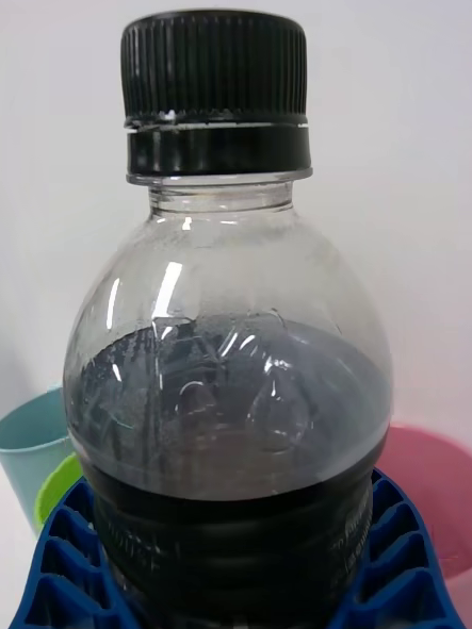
**Question:** The spot at pixel (87, 186) or the spot at pixel (412, 360), farther from camera?
**Answer:** spot at pixel (87, 186)

**Question:** Depth reading at the spot at pixel (39, 329)? (in cm) Digits only.
**Answer:** 78.6

**Question:** Is the spot at pixel (405, 241) further back in the scene than the spot at pixel (91, 238)? (yes/no)
**Answer:** No

**Question:** Camera distance of the spot at pixel (469, 452)? (in cm) Digits only.
**Answer:** 31.5

**Question:** depth of the spot at pixel (368, 103)
(in cm) Digits only.
**Answer:** 29.6

